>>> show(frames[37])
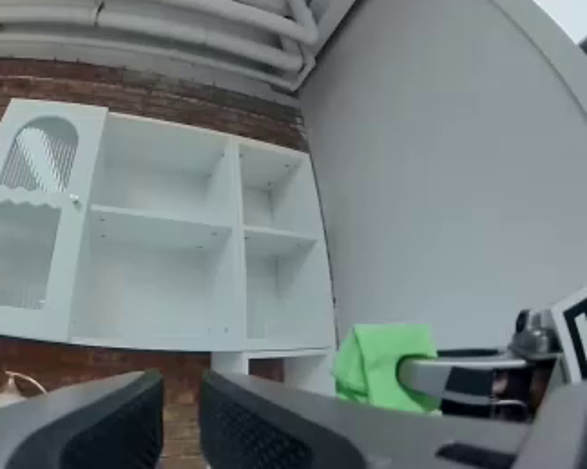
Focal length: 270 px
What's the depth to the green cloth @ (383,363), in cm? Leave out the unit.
23.5
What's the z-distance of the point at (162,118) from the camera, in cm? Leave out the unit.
110.6
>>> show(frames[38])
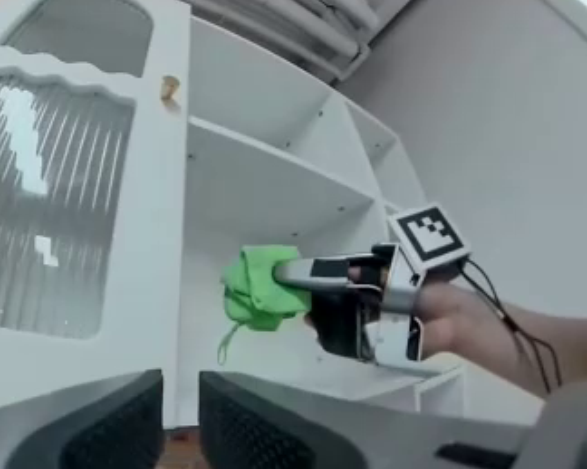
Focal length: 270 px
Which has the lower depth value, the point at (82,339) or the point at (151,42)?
point at (82,339)
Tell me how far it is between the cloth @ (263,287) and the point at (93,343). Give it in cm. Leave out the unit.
18.1
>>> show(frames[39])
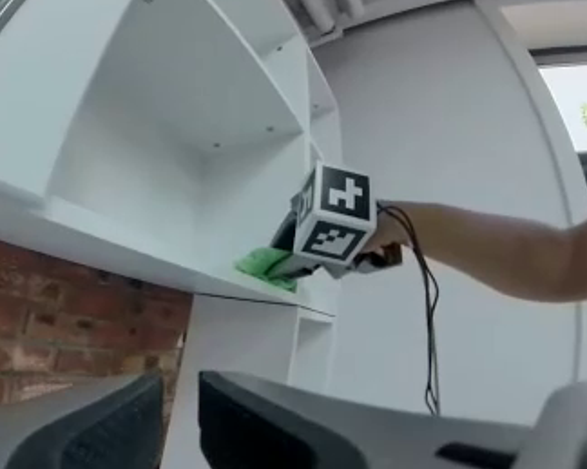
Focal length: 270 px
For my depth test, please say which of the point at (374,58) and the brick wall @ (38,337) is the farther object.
point at (374,58)
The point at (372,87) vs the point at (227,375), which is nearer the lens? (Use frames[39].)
point at (227,375)
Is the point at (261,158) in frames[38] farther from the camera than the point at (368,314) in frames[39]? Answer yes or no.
No.
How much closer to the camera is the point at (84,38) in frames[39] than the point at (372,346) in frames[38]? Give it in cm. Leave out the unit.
15.8
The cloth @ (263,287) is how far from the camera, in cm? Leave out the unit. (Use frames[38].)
29.1
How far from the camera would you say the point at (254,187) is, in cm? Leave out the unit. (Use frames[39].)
54.3
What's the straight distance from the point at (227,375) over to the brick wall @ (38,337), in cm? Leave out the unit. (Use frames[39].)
42.5
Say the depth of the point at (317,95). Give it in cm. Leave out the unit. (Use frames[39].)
83.6
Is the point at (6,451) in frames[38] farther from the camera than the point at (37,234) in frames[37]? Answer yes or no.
No.
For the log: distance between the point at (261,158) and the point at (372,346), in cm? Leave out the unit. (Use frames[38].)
27.7
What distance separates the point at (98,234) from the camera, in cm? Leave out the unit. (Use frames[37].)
65.1
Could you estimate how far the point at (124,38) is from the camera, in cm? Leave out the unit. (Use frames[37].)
96.0
